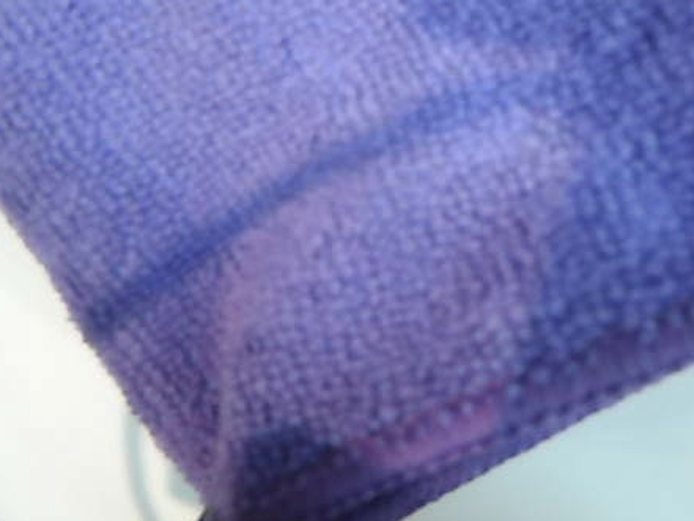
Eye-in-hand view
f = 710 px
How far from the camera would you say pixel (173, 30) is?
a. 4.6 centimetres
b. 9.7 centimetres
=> b
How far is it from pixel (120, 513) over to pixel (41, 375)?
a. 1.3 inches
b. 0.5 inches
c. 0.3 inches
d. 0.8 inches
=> a
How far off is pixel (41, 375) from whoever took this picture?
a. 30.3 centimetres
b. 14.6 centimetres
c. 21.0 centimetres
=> b
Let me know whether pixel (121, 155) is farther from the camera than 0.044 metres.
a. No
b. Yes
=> b
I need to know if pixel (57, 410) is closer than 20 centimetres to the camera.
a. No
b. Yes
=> b
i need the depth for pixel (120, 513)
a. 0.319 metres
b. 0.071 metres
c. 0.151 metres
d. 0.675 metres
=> c
